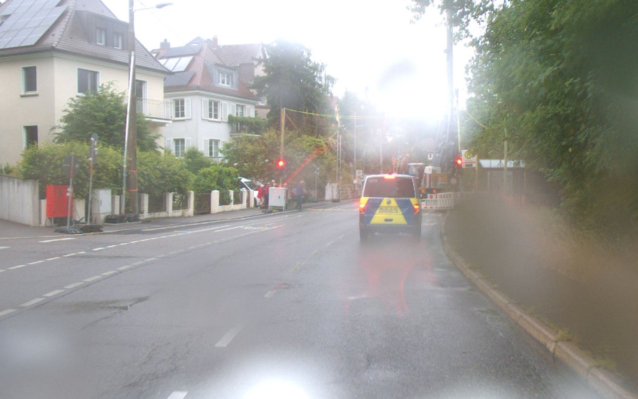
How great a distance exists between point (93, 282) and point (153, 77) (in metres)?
33.2

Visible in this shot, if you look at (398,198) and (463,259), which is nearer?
(463,259)

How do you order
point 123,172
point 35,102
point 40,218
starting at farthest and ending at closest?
1. point 35,102
2. point 123,172
3. point 40,218

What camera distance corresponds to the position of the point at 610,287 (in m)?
9.15

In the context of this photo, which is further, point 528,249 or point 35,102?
point 35,102

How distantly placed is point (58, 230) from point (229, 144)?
27.7m

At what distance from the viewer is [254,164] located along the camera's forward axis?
155ft

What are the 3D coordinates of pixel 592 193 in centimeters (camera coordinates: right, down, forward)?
(539, -12, 1306)

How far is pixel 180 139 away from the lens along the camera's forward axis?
53.9 metres

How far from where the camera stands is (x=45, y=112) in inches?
1415

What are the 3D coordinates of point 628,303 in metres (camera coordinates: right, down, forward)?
(3.84, 1.23, 8.22)

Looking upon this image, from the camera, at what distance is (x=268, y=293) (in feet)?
32.5

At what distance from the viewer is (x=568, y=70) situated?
9.04 meters

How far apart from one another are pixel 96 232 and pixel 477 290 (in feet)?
44.9

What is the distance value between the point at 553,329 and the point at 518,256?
7136 mm

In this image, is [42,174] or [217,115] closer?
[42,174]

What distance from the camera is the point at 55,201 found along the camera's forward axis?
21.6 meters

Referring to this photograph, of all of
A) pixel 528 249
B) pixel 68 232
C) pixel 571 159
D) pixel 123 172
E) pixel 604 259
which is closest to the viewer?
pixel 604 259

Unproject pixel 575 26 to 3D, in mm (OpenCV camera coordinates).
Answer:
(3838, -2472, 9914)

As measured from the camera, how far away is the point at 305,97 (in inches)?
2579

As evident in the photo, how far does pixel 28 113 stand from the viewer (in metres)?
36.5

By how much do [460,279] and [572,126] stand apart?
13.5ft

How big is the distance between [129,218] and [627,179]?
18.0 m
